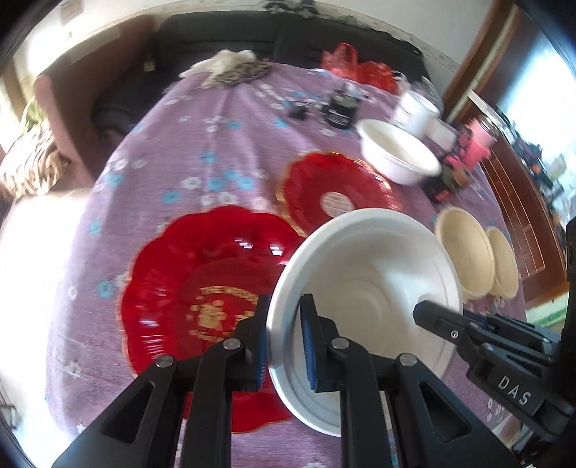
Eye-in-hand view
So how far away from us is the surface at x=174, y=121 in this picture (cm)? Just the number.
31.1
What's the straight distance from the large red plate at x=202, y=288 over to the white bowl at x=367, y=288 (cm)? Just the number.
15.9
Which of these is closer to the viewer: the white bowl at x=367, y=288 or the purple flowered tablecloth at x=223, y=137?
white bowl
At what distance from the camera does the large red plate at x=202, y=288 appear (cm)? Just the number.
21.3
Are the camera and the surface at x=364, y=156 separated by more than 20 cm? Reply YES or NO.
YES
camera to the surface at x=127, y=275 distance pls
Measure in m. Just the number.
0.199
